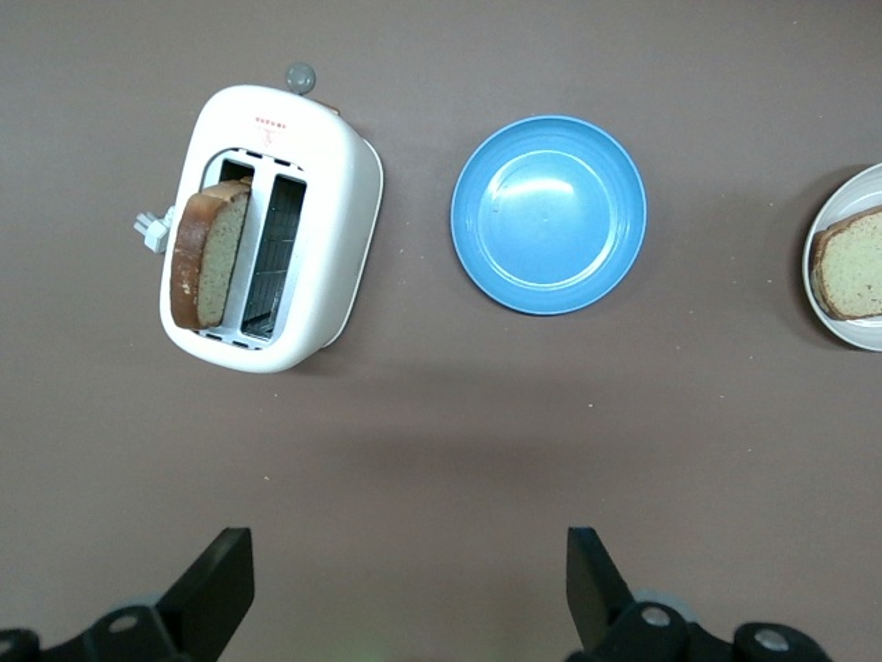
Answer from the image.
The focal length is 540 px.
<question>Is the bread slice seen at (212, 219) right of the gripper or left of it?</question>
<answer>left</answer>
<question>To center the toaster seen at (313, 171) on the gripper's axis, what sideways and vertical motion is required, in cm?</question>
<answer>left 9.0 cm, up 16.6 cm</answer>
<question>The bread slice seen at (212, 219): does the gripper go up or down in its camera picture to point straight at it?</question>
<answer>up</answer>
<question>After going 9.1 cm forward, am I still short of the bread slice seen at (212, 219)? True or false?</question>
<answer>true</answer>
